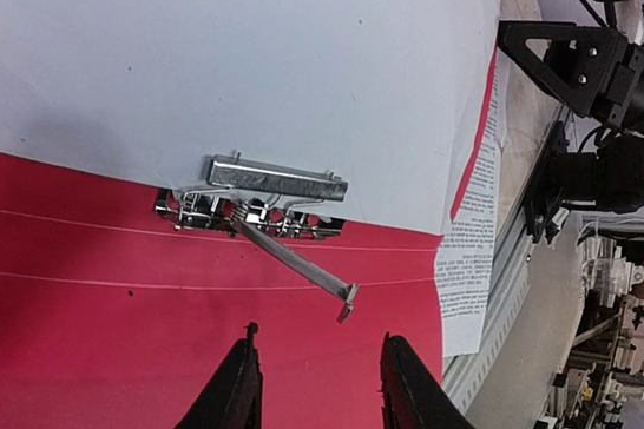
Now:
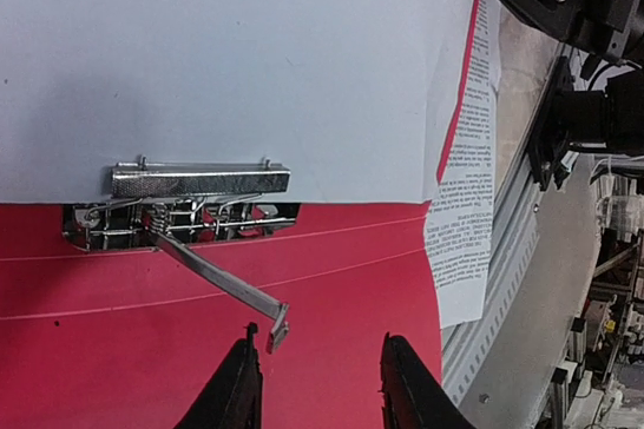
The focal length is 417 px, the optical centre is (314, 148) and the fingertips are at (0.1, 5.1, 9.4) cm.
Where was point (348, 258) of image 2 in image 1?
[375, 276]
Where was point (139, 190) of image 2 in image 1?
[232, 180]
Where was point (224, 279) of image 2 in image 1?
[300, 261]
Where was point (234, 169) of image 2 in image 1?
[306, 175]
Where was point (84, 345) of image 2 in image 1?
[151, 319]
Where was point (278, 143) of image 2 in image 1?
[339, 162]
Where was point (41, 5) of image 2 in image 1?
[170, 9]
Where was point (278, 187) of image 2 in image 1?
[338, 196]
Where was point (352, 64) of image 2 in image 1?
[397, 104]
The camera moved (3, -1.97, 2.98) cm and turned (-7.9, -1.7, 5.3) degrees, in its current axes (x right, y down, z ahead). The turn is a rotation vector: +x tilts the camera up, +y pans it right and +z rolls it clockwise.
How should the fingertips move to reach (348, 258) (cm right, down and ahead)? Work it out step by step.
In image 1: (375, 276)
Lens distortion: small
Corrected for the turn = (375, 276) rotated by (7.9, 1.7, -5.3) degrees = (394, 209)
Shift in y = 209 - 258 = -49 px
Pixels from centre = 209 - 148 = 61 px
Depth = (focal length · move down - pixels from centre · move ahead) / shift = (417 · (-1.97) - 61 · 2.98) / (-49) = (-821.49 - 181.78) / (-49) = -1003.27 / (-49) = 20.5 cm
Right of the camera = (x - centre x) · depth / focal length = (348 - 314) · 20.5 / 417 = 1.7 cm
Down from the camera = (y - centre y) · depth / focal length = (258 - 148) · 20.5 / 417 = 5.4 cm
Offset = (right, down, depth) - fingertips = (1.7, 5.4, 20.5) - (0.1, 5.1, 9.4) = (1.6, 0.3, 11.1) cm
Would the fingertips close on that exact spot? no
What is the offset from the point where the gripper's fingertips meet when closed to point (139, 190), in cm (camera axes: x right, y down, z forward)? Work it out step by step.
In image 1: (232, 180)
Lens distortion: too large to triangulate
Estimated depth ≈ 12.5 cm
Right of the camera ≈ -5.6 cm
Down from the camera ≈ 1.3 cm
Offset = (right, down, depth) - fingertips = (-5.6, 1.3, 12.5) - (0.1, 5.1, 9.4) = (-5.7, -3.8, 3.1) cm
Would the fingertips close on that exact spot? no
